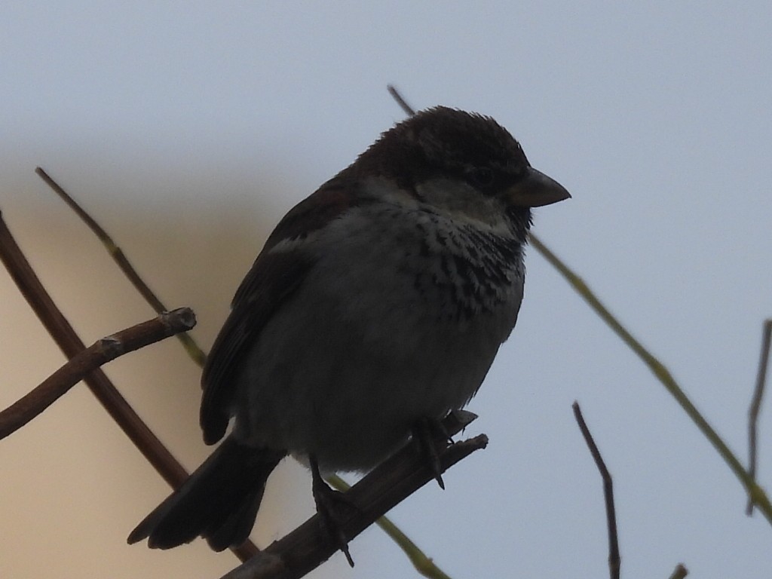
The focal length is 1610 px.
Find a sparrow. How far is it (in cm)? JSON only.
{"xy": [363, 317], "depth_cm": 38.2}
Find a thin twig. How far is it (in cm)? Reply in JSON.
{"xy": [197, 357], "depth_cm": 37.2}
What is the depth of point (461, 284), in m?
0.39
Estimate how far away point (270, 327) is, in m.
0.41
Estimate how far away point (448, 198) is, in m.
0.42
